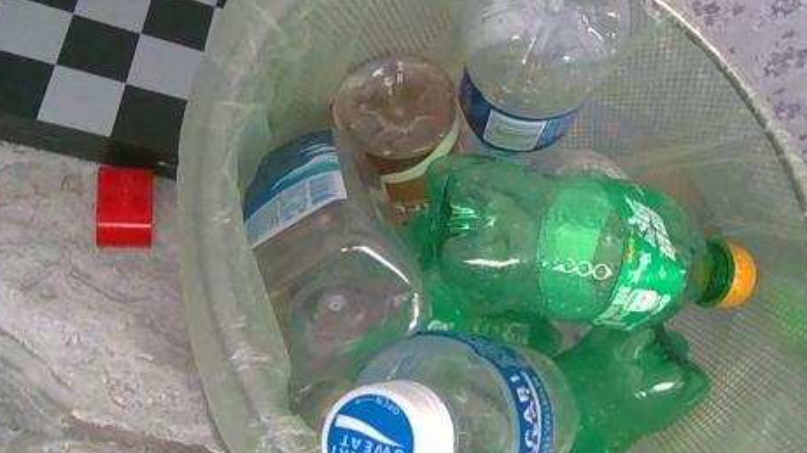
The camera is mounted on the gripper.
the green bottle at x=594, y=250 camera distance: 26.3 cm
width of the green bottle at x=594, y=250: 5.8 cm
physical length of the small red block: 5.0 cm
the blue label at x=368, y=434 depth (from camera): 17.6 cm
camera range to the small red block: 43.2 cm
